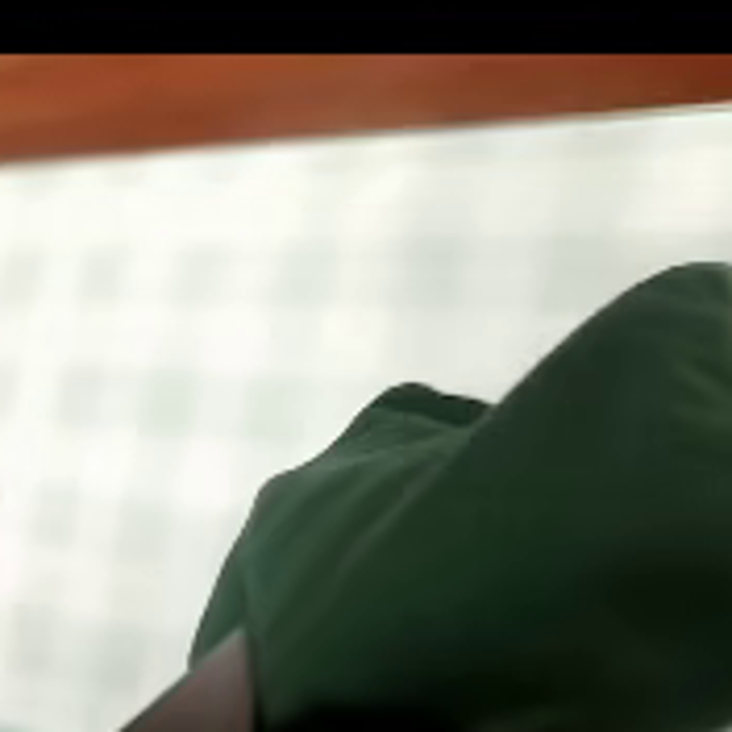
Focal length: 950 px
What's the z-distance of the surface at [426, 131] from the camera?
It's about 0.543 m away.
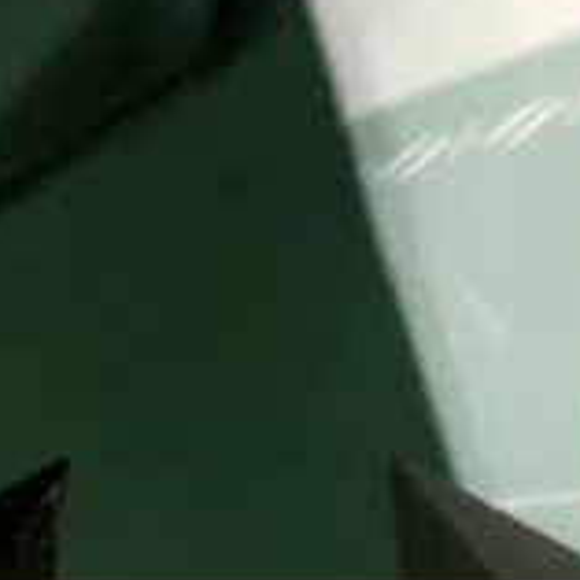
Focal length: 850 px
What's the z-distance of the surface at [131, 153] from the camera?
It's about 0.312 m away.
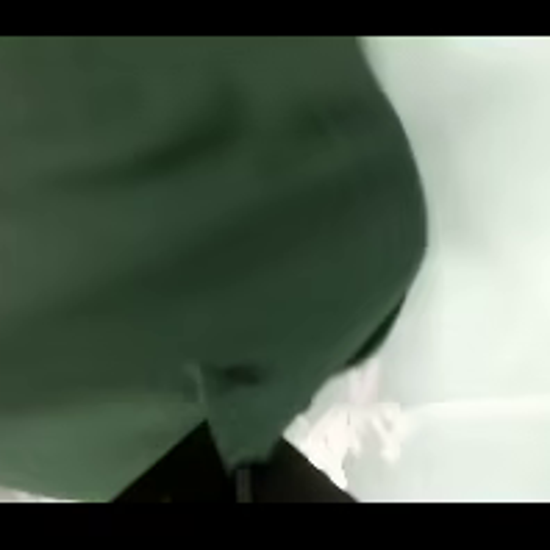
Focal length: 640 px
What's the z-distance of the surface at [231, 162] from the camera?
It's about 0.197 m away.
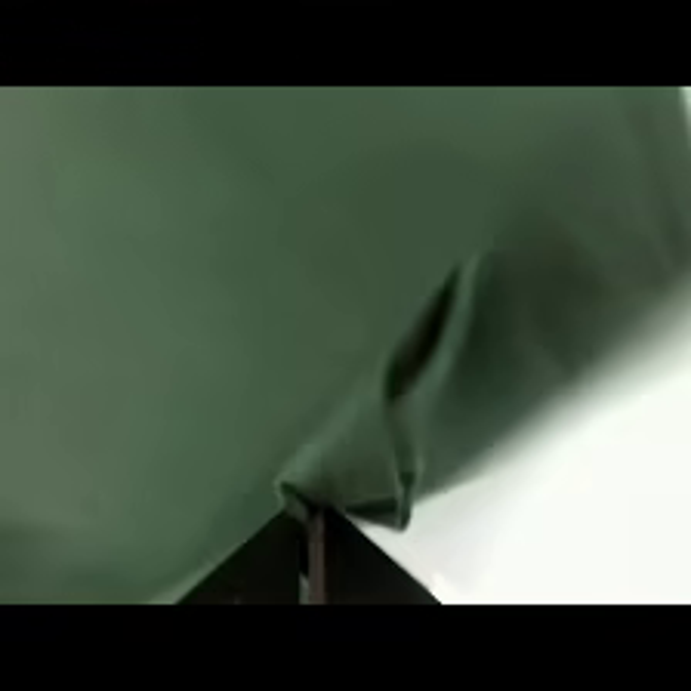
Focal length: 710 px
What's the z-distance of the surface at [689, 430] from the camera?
It's about 0.182 m away.
